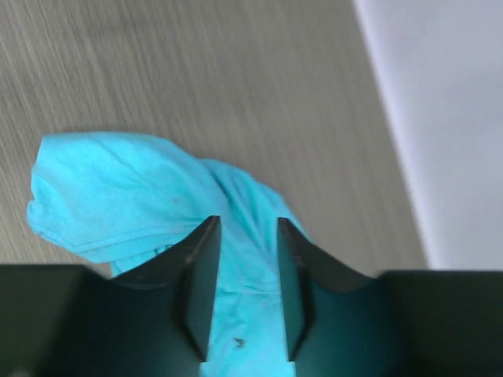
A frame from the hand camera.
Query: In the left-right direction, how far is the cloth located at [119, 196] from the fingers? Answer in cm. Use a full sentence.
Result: Relative to the jaws, the side-to-side position of the cloth located at [119, 196] is 10.9 centimetres to the left.
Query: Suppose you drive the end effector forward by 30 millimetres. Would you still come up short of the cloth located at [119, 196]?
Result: yes
